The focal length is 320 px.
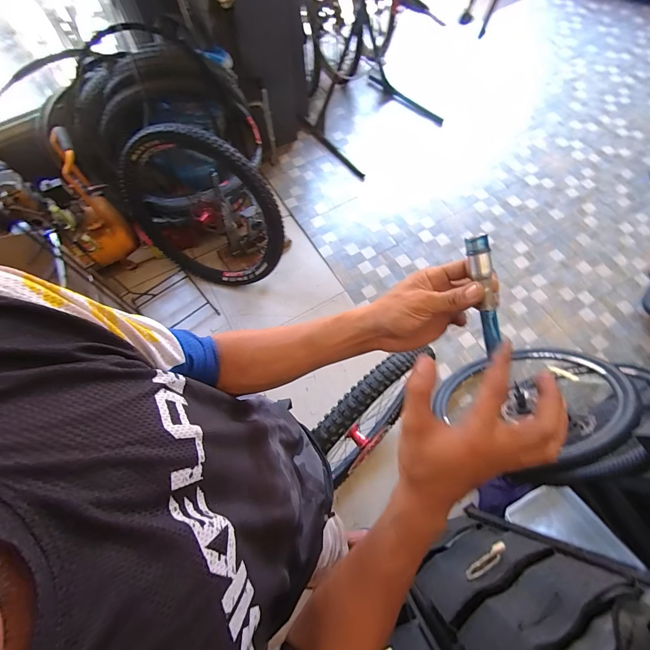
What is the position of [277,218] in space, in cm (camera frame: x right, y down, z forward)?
(-19.0, -42.8, 129.8)

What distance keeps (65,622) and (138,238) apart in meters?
1.75

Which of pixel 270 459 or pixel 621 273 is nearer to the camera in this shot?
pixel 270 459

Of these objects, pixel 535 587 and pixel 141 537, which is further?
pixel 535 587

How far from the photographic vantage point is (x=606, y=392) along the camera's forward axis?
4.558 feet

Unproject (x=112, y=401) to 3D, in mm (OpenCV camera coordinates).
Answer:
(-147, 53, 222)

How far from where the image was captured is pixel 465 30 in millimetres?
2000

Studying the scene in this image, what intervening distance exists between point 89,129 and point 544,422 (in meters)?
1.87

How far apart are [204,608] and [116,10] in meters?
2.42

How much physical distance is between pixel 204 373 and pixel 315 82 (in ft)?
8.60

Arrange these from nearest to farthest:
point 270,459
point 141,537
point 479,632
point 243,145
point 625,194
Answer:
point 141,537, point 270,459, point 479,632, point 243,145, point 625,194

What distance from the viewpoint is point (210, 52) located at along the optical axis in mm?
1342

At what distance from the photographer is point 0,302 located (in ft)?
0.66

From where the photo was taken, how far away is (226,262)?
5.676ft

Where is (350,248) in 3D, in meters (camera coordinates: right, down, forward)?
(0.140, -0.414, 1.751)

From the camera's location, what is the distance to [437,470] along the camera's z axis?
27.7 centimetres

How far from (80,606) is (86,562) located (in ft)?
0.06

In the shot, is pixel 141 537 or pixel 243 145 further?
pixel 243 145

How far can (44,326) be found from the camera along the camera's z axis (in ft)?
0.71

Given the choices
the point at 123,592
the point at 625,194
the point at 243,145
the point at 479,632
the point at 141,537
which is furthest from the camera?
the point at 625,194

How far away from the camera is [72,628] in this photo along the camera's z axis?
0.480 feet

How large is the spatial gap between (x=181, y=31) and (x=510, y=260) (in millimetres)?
1916

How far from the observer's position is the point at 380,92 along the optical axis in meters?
2.33
